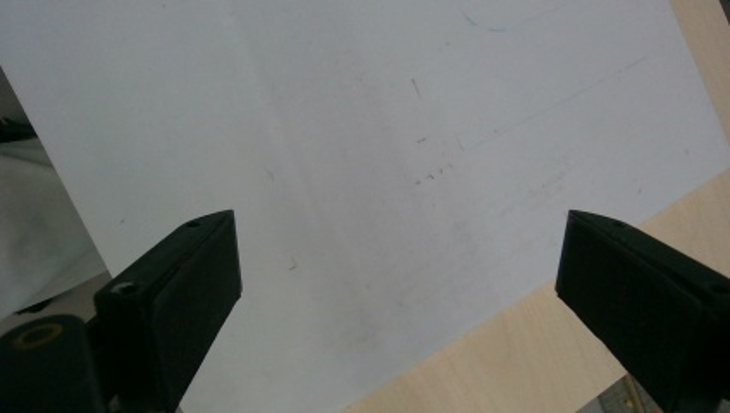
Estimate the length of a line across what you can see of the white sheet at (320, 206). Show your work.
True span ≈ 44.6 cm
Edges: (78, 206), (663, 206)
Apparent span = 663 − 78 = 585 px
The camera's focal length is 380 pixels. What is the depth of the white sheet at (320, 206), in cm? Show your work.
Distance = focal length × true span ÷ apparent span = 380 × 44.6 ÷ 585 = 29.0 cm
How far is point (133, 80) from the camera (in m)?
0.237
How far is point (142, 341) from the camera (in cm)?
6.0
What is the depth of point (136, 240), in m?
0.234
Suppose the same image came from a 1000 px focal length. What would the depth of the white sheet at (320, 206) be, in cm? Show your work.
Distance = focal length × true span ÷ apparent span = 1000 × 44.6 ÷ 585 = 76.2 cm
